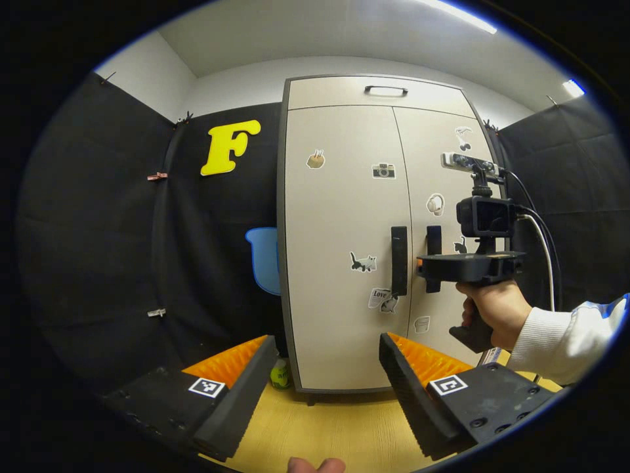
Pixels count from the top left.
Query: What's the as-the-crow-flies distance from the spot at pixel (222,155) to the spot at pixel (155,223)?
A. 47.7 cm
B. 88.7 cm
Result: A.
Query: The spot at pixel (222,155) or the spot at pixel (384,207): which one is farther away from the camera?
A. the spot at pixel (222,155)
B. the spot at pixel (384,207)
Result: A.
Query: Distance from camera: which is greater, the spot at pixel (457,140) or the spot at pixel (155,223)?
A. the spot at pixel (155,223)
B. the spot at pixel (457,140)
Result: A.
